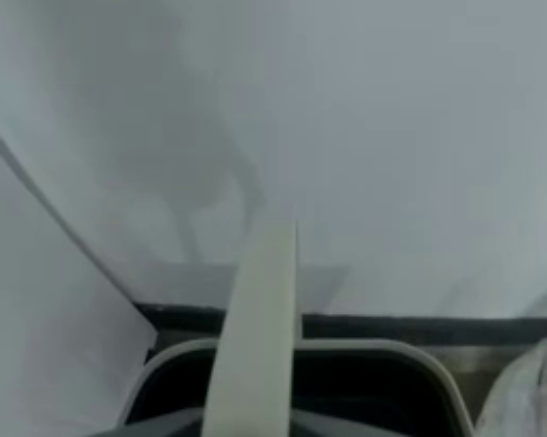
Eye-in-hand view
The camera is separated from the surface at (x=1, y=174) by 23.9 cm.
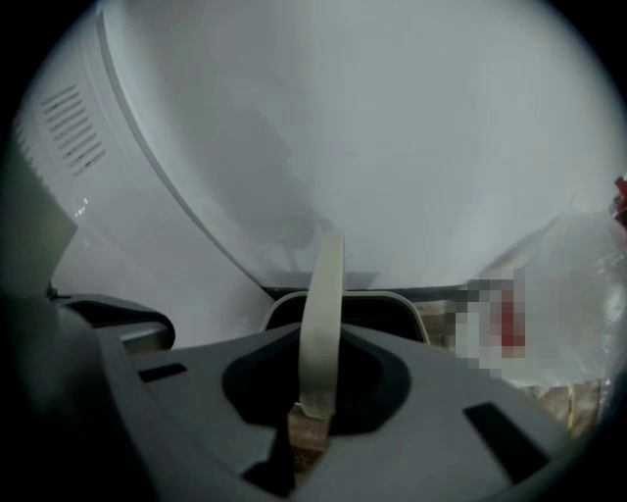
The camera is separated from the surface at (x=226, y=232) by 25.3 cm.
